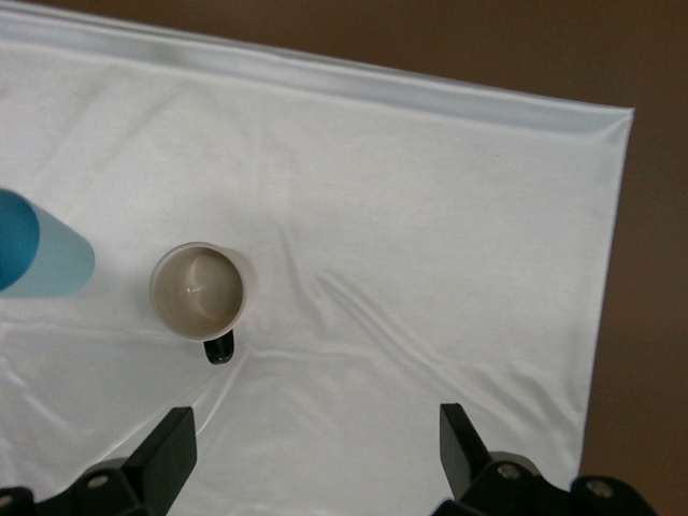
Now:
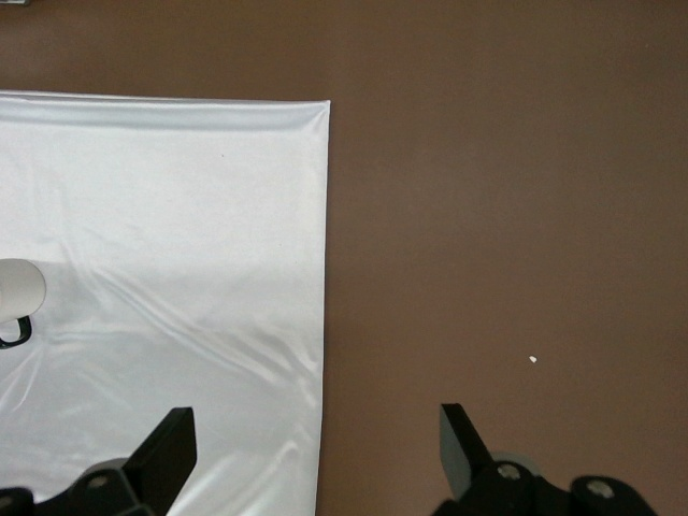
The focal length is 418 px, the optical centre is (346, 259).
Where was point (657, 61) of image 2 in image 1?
out of view
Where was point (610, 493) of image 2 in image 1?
on the gripper
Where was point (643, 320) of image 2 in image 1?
out of view
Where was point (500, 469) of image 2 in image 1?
on the gripper
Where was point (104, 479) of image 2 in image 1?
on the gripper
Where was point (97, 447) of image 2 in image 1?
hidden
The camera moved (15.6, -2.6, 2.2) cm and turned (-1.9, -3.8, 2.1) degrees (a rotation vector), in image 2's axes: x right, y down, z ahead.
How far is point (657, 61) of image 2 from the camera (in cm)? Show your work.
In image 1: out of view, so can't triangulate
Estimated depth ≈ 55.9 cm
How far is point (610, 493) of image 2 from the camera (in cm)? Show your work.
In image 1: it moves with the camera, so can't triangulate
Estimated depth ≈ 9.2 cm
